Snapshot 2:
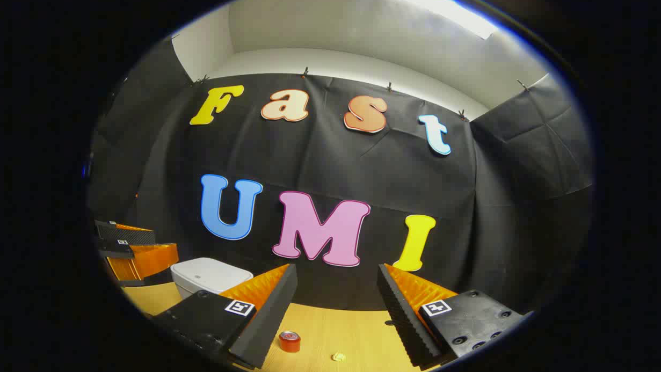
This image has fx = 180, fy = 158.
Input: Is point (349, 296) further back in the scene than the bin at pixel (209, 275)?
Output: Yes
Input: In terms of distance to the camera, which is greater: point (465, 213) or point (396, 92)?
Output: Point (396, 92)
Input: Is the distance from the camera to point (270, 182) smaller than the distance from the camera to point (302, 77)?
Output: Yes
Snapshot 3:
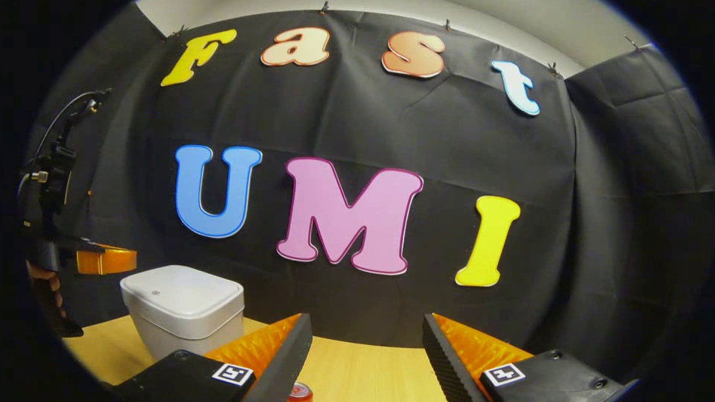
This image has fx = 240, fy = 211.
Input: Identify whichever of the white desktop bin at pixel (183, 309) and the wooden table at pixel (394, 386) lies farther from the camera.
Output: The wooden table
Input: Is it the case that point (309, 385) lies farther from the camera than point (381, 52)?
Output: No
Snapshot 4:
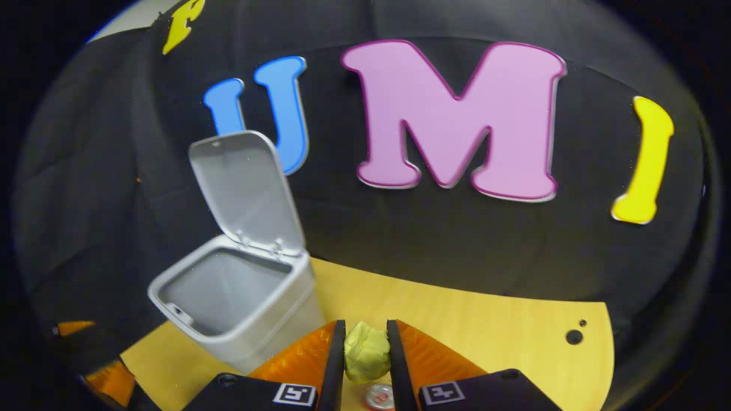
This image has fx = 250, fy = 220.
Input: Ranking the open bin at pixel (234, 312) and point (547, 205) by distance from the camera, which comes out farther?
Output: The open bin at pixel (234, 312)
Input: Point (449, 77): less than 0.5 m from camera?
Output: Yes
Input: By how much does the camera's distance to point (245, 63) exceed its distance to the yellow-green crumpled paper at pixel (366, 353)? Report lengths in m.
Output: 0.300 m
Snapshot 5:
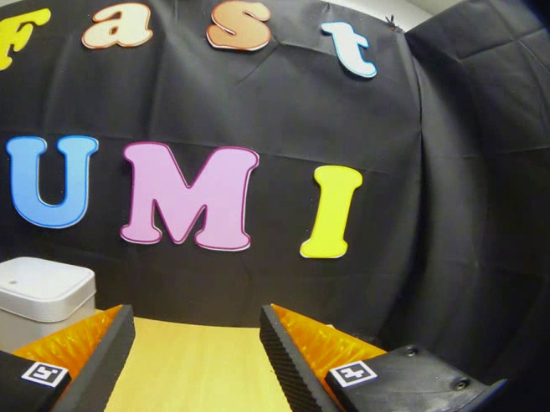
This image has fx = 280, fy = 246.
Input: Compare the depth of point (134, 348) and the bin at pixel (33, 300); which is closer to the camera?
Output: The bin at pixel (33, 300)
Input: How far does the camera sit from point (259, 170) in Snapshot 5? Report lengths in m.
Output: 0.696 m
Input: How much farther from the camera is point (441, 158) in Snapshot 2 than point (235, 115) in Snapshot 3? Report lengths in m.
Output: 0.112 m
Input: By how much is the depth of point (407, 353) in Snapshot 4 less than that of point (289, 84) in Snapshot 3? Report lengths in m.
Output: 0.530 m
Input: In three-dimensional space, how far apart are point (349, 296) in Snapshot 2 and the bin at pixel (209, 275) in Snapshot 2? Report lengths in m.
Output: 0.588 m
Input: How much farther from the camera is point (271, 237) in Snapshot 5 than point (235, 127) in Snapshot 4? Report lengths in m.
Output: 0.256 m
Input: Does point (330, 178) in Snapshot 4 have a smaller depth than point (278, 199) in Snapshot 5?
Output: Yes
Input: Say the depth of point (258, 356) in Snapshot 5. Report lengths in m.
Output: 0.634 m
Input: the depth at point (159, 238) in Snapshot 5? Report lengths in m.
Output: 0.664 m
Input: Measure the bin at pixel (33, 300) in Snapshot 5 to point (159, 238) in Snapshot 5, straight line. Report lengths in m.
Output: 0.416 m
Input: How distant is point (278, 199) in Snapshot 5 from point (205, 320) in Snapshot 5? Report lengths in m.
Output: 0.489 m
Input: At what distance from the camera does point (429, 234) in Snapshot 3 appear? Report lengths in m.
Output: 0.592 m
